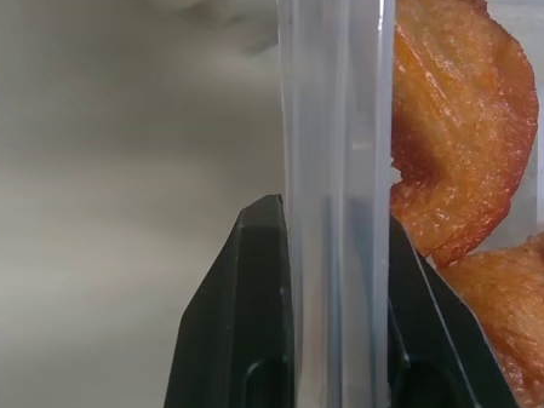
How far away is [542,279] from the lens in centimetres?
10.6

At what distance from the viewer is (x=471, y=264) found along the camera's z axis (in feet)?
0.35

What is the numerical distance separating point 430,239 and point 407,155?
0.72 inches

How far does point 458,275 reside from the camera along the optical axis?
105 millimetres

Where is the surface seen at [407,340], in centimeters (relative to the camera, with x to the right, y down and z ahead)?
(1.8, 1.8, 6.3)

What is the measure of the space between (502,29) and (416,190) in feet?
0.13

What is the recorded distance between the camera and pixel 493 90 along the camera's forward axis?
0.325 feet

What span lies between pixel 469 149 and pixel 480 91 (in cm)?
1.3

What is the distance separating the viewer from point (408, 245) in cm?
7.6

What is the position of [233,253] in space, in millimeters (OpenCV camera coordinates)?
(-6, 8, 75)

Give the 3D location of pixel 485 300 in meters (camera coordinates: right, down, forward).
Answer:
(0.045, 0.020, 0.101)

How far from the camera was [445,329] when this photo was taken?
6.4 cm

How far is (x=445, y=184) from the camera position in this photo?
0.325 ft

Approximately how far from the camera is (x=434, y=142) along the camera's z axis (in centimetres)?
9.7

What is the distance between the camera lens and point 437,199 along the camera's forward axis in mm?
99
